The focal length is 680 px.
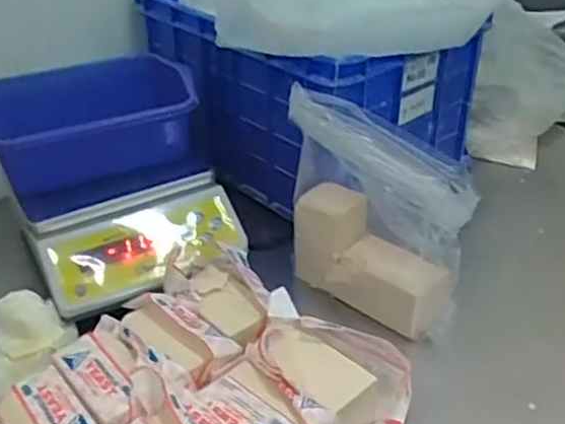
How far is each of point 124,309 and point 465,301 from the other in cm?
38.6

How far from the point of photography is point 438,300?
30.42 inches

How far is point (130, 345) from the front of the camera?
70.7 centimetres

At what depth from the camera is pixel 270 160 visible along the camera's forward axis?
101.5 centimetres

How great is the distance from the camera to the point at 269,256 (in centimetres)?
93.7

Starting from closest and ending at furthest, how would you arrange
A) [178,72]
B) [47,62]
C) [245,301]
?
[245,301] → [178,72] → [47,62]

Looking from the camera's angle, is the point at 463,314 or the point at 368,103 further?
the point at 368,103

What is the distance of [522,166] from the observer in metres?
1.185

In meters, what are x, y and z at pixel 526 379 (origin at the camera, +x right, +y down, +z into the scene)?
(0.273, 0.188, 0.767)

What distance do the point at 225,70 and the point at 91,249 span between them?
0.325m

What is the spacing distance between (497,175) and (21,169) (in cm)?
75.2

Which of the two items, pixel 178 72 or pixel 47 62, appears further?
pixel 47 62

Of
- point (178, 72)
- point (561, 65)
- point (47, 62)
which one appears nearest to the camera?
point (178, 72)

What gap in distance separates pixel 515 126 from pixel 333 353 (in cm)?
65.1

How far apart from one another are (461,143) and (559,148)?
185mm

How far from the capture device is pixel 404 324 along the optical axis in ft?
2.619

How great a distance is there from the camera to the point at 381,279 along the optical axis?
0.792 metres

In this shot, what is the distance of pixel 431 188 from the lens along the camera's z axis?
0.713 metres

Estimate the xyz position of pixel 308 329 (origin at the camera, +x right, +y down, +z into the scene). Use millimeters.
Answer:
(28, 123, 714)

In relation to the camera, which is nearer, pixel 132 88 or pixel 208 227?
pixel 208 227

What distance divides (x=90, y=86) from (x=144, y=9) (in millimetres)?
204

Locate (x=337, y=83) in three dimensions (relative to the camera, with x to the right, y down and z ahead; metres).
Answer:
(0.068, -0.159, 0.852)

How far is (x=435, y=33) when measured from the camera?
103.2cm
